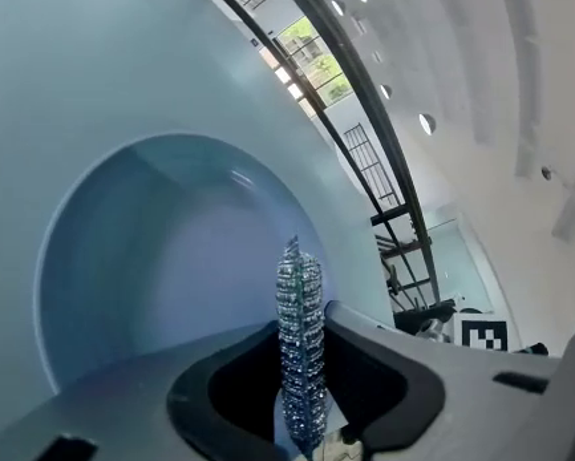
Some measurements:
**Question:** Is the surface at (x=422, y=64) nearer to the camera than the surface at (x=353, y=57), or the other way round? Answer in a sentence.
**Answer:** The surface at (x=353, y=57) is in front.

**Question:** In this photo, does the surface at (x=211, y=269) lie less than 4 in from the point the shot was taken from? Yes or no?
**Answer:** No

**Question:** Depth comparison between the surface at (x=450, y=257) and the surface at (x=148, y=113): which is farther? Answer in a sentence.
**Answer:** The surface at (x=450, y=257) is the more distant one.

